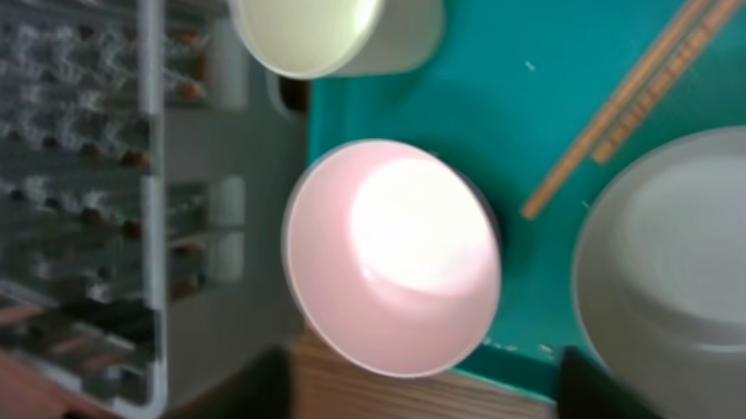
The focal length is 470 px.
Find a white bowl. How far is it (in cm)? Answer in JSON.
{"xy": [392, 252], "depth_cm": 27.9}
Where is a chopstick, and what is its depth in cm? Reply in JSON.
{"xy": [703, 33], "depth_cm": 20.2}
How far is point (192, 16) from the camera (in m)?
0.22
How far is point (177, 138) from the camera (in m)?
0.22
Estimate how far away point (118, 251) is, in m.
0.32
